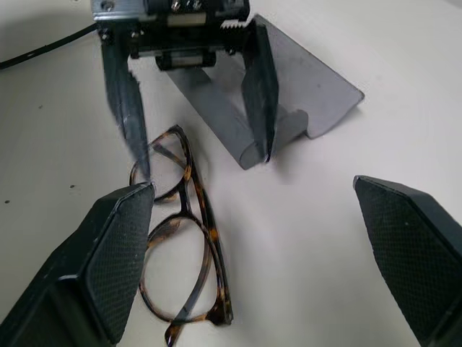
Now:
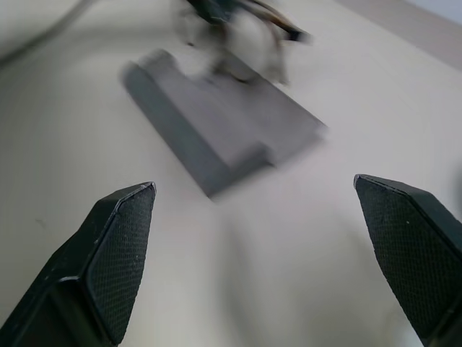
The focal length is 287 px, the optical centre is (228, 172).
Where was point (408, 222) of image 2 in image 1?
on the gripper
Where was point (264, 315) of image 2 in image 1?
[301, 283]
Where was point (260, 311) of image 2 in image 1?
[296, 279]
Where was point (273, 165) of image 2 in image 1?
[308, 133]
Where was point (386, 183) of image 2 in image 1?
on the gripper
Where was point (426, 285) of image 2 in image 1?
on the gripper
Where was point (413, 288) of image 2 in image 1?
on the gripper
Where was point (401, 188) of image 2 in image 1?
on the gripper
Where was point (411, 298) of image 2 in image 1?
on the gripper
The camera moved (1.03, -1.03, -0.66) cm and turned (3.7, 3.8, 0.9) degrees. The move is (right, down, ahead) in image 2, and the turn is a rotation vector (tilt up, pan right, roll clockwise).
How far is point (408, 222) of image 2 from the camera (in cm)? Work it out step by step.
Match in image 1: it moves with the camera, so can't triangulate
Depth by eye ≈ 7.2 cm
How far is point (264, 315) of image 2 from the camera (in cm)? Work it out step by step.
Match in image 1: (301, 283)
Lens distortion: small
With the camera's turn undone = (301, 283) rotated by (-3.7, -3.8, -0.9) degrees = (285, 302)
Disparity in x = 285 - 264 = 21 px
Pixels from centre = 285 - 228 = 57 px
Depth = (focal length × move right - pixels from centre × move ahead) / disparity = (287 × 1.03 - 57 × (-0.66)) / 21 = (295.61 - (-37.62)) / 21 = 333.23 / 21 = 15.9 cm
